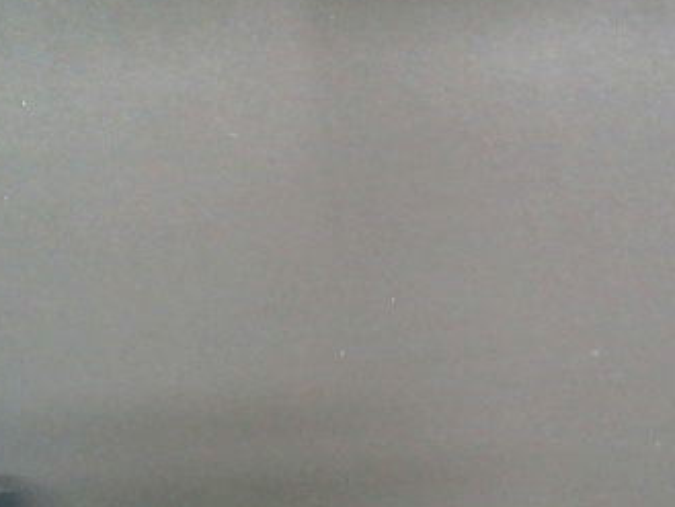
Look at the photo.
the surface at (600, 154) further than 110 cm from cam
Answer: Nope.
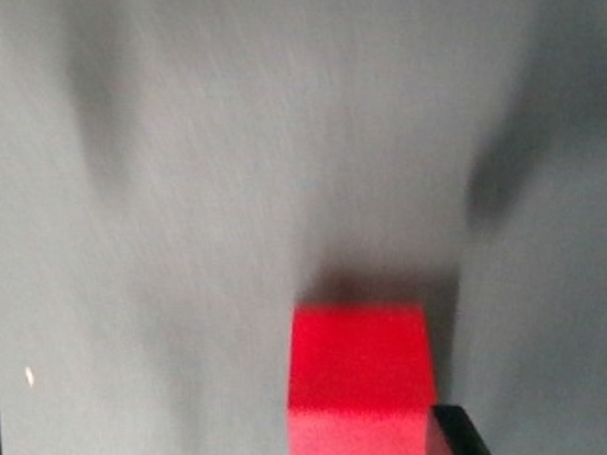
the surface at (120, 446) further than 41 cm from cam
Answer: Nope.
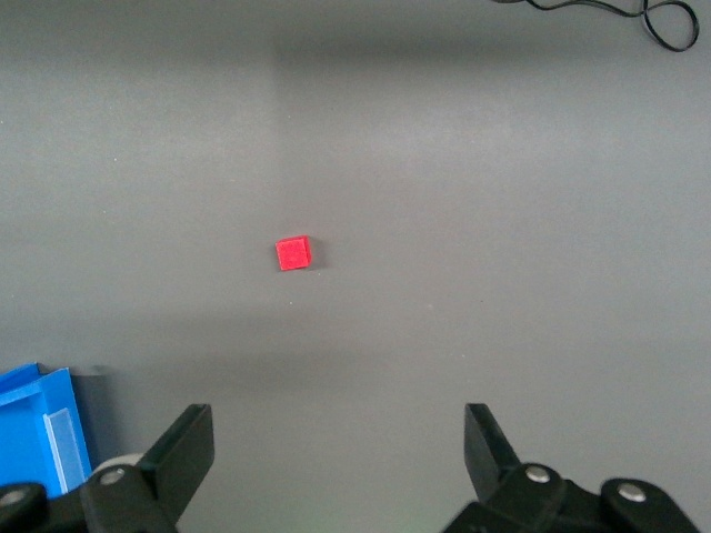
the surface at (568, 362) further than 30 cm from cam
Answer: Yep.
